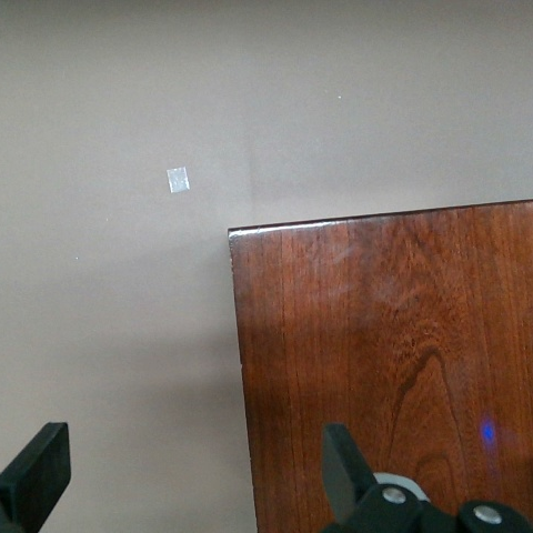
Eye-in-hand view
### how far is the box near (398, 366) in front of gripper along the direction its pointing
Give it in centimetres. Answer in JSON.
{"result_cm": 18}

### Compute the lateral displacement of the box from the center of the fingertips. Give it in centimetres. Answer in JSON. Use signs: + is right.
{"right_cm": 15}

